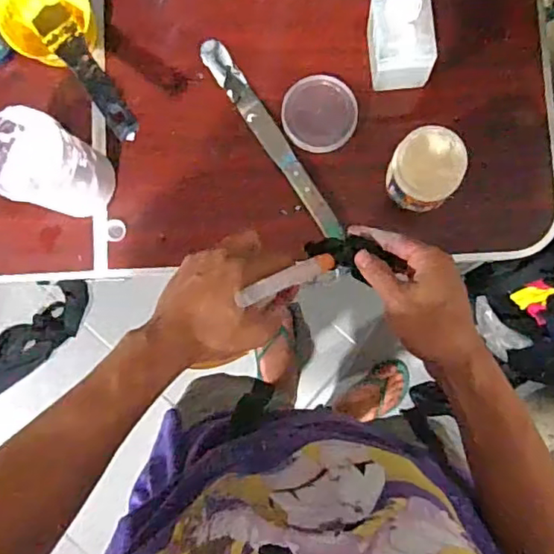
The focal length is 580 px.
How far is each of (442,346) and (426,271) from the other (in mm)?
64

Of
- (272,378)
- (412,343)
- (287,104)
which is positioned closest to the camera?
(412,343)

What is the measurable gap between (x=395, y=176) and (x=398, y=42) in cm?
15.7

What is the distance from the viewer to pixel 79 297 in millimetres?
1520

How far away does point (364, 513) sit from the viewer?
1.101 ft

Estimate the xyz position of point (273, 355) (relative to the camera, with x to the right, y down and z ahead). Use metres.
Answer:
(-0.005, 0.186, 1.403)

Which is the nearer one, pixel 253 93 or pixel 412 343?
pixel 412 343

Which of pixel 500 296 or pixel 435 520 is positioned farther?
pixel 500 296

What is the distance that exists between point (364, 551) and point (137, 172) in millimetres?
591

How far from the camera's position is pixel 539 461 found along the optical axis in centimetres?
40.0

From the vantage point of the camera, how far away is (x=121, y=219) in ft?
2.51

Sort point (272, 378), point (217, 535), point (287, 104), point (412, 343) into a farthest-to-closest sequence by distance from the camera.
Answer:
point (272, 378), point (287, 104), point (412, 343), point (217, 535)

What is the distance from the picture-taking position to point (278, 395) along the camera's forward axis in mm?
1395

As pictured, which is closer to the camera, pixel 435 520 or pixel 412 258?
pixel 435 520

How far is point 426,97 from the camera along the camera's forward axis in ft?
2.53

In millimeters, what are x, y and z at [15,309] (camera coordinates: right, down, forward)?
(-644, 80, 1505)

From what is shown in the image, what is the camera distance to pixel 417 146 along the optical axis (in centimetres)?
66.3

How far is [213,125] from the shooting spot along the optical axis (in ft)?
2.55

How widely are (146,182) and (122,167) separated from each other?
0.04m

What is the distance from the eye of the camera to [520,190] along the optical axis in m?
0.74

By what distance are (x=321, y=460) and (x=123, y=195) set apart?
1.630 ft

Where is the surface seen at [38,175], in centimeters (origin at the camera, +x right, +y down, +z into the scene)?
(-27.9, -12.0, 71.0)

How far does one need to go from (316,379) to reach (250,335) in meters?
0.98
